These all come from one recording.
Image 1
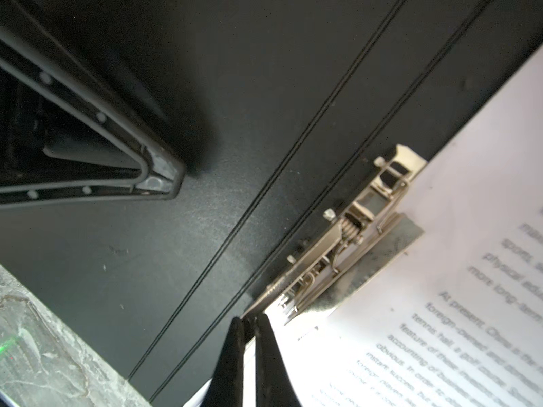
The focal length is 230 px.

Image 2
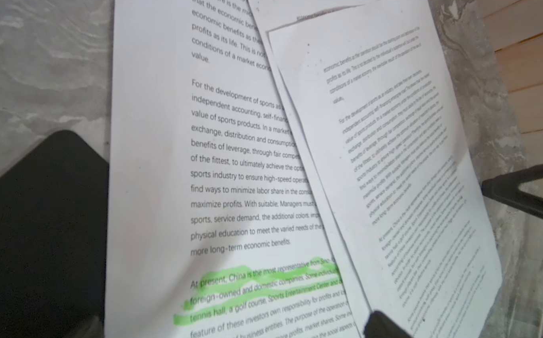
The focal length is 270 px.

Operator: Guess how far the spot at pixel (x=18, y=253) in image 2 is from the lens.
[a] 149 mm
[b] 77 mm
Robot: b
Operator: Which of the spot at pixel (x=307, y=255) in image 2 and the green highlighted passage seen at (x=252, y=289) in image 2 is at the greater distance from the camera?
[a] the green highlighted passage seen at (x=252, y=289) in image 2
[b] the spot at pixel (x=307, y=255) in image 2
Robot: b
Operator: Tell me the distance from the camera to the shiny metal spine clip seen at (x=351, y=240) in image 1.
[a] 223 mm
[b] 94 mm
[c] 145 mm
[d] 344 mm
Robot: b
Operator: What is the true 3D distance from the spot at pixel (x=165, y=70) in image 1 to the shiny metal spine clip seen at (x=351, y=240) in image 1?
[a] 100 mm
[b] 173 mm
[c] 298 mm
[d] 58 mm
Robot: a
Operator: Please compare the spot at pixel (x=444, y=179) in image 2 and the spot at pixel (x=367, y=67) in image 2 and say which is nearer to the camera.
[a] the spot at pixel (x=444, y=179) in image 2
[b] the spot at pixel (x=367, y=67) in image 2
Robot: b
